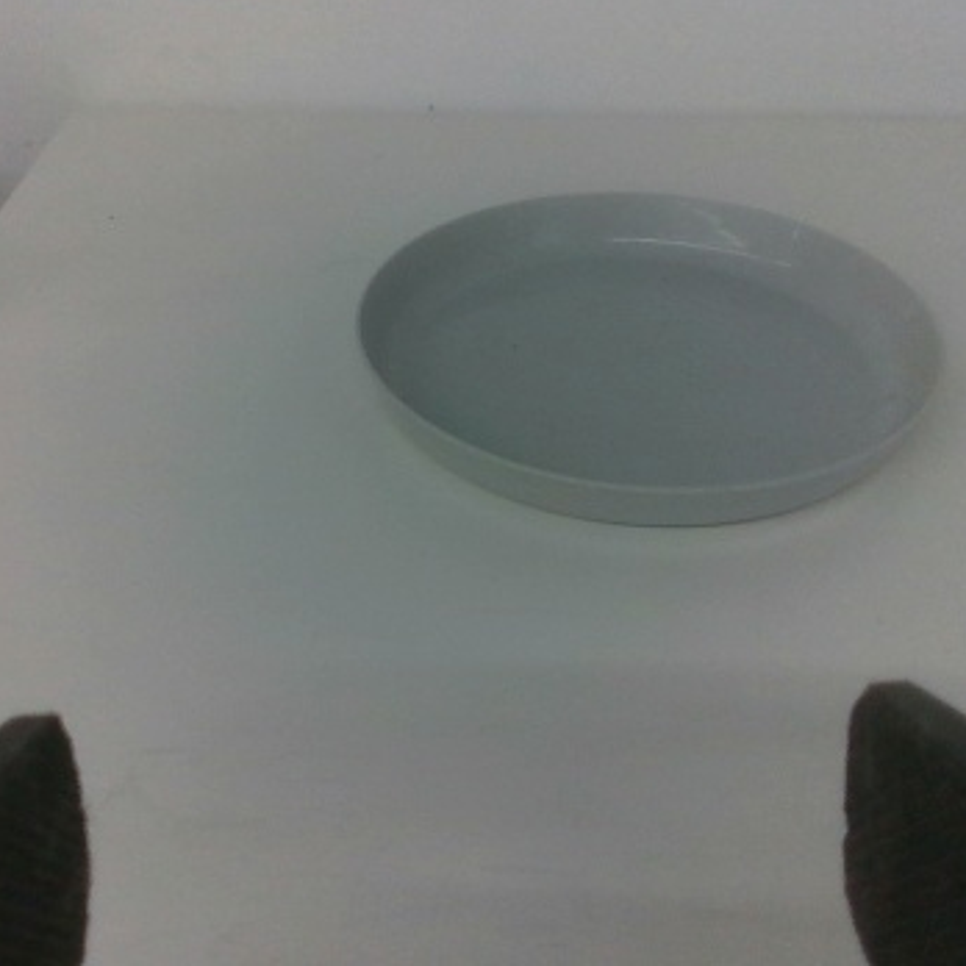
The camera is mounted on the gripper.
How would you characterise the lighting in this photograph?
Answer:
The lighting is dim and muted.
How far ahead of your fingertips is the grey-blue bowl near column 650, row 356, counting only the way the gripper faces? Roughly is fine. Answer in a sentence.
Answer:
Only counting the approach direction, the grey-blue bowl near column 650, row 356 is forward of the fingertip plane by 306 millimetres.
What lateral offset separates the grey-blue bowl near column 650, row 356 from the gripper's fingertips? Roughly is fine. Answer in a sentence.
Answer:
To line the gripper up with the grey-blue bowl near column 650, row 356, it needs to move 69 millimetres to the right.
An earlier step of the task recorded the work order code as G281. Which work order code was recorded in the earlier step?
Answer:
The recorded work order code was G281.
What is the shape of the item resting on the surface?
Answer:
Round and shallow
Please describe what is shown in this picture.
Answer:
A shallow, greyish dish with a raised rim rests empty on a pale surface, with two dark gripper fingers visible at the lower corners.
